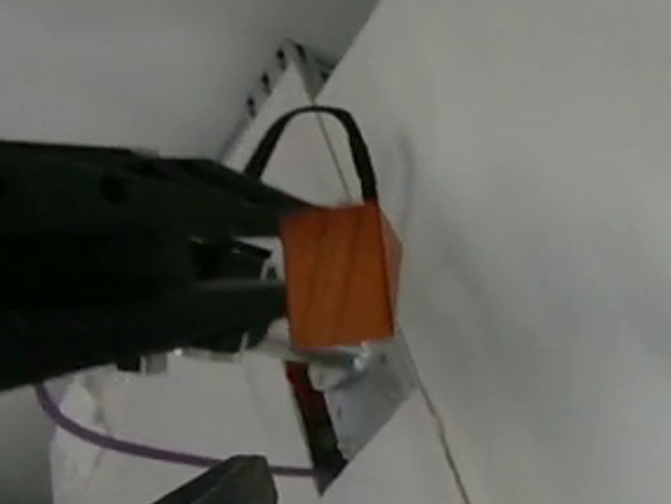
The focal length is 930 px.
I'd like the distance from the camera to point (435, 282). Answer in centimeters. ~64.1 centimeters
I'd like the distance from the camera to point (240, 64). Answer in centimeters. ~96.3 centimeters
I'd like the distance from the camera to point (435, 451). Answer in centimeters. ~58.7 centimeters
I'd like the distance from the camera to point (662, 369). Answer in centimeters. ~45.7 centimeters
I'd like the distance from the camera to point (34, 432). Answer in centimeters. ~125.0 centimeters
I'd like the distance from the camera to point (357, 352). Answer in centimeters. ~67.3 centimeters
